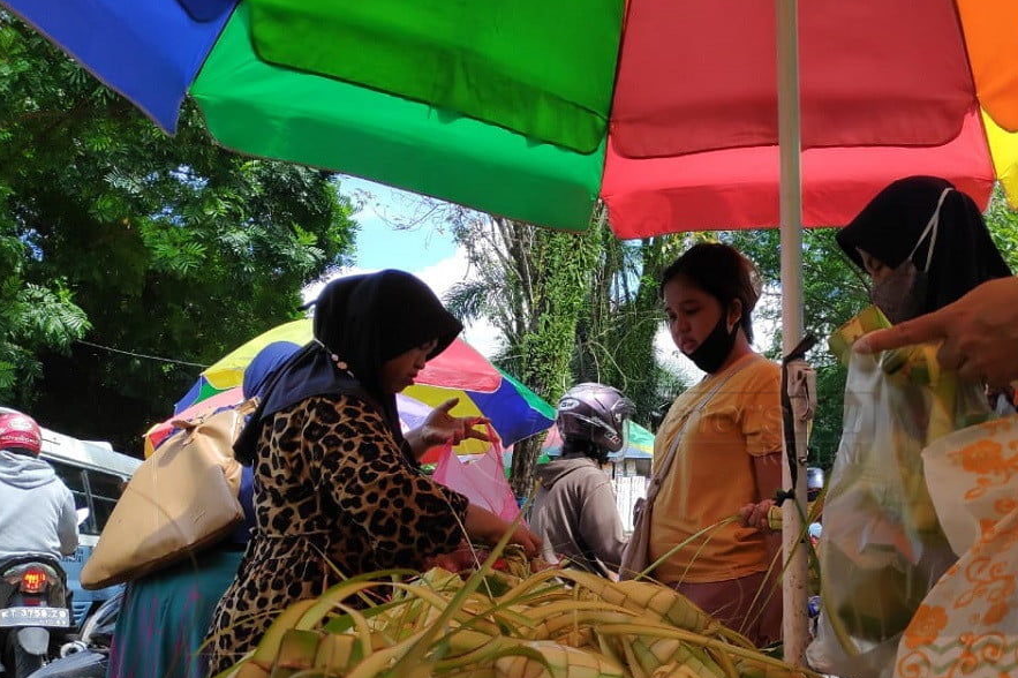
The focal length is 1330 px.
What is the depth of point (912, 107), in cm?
281.5
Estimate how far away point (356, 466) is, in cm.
228.3
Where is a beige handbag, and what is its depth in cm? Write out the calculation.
Position in the image: (173, 502)
Edge pixels: (96, 589), (254, 402)
Span in pixels = √((254 - 96)² + (589 - 402)²) = 245 px
Real span ≈ 52.5 cm
Distance from the camera = focal length × real span / span in pixels = 1330 × 52.5 / 245 = 285.0 cm
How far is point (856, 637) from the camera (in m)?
1.530
